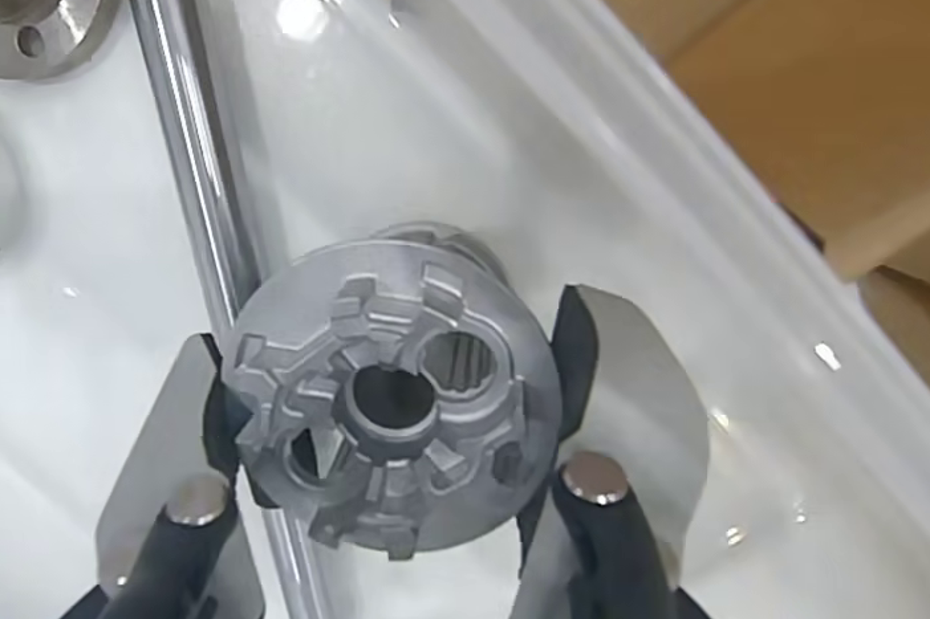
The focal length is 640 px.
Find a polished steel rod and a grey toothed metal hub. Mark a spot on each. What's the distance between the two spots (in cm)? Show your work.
Polished steel rod: at (203, 137), depth ≈ 14.4 cm
Grey toothed metal hub: at (378, 354), depth ≈ 10.8 cm
Offset in the image plane ≈ 6.2 cm
Depth offset = 14.4 - 10.8 = 3.6 cm
Straight-line distance = √(offset in the image plane² + depth offset²) = √(6.2² + 3.6²) = 7.2 cm
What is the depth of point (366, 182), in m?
0.152
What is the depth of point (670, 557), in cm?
8.2
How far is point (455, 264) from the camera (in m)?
0.108
